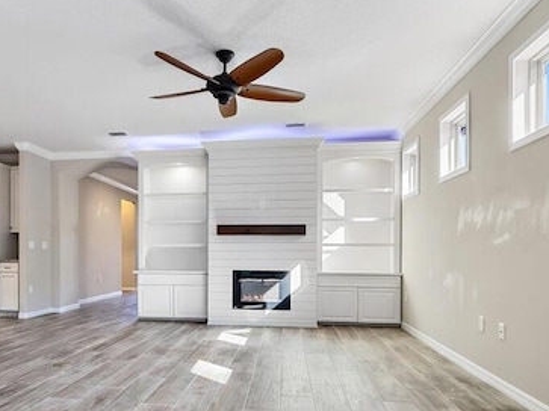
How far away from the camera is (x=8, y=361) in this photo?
3.57 m

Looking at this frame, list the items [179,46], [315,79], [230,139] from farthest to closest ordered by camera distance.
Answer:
[230,139] → [315,79] → [179,46]

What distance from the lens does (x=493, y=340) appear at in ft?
11.0

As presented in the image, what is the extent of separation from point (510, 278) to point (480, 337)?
0.71 meters

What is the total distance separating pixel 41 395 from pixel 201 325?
318 centimetres

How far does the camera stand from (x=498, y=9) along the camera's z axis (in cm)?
322

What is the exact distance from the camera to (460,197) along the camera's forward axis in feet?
13.4

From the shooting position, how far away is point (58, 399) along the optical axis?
267 cm

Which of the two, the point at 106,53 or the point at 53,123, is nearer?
the point at 106,53

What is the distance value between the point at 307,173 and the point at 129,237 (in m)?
6.83

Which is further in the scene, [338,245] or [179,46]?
[338,245]

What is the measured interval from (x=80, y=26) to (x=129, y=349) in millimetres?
3109

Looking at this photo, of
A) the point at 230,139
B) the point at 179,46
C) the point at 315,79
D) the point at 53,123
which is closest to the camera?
the point at 179,46

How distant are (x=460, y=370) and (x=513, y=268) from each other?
3.93ft

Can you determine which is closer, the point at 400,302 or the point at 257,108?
the point at 257,108

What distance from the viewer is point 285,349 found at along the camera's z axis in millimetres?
4447

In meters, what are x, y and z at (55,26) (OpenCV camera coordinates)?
(-1.64, -1.32, 3.03)

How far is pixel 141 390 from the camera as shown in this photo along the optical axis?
2.94 metres

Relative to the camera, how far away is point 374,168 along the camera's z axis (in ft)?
21.6

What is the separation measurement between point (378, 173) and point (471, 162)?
2724 millimetres

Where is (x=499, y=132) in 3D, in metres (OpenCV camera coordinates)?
(1.66, -0.53, 3.41)

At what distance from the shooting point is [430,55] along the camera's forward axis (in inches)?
154

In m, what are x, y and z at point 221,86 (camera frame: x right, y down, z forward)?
(-0.45, -0.94, 3.41)
